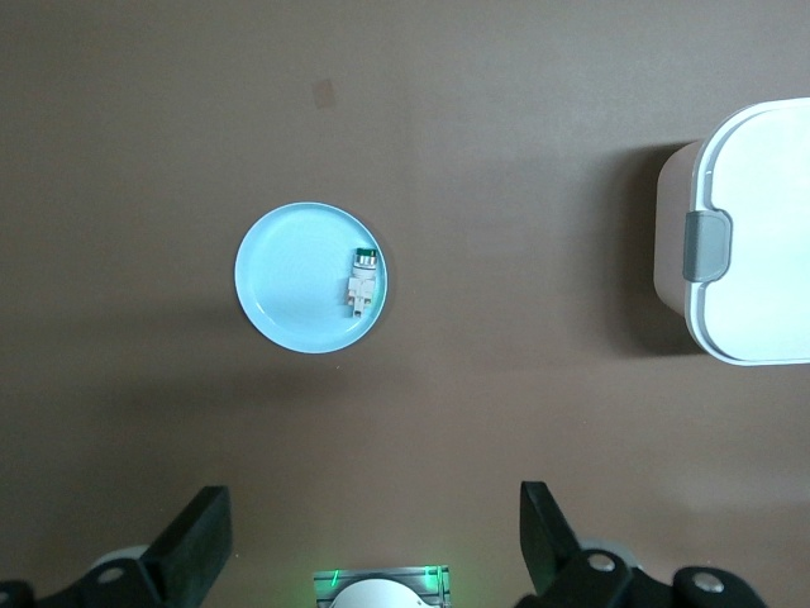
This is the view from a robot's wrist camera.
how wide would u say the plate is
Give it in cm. 18.6 centimetres
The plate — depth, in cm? 59.9 centimetres
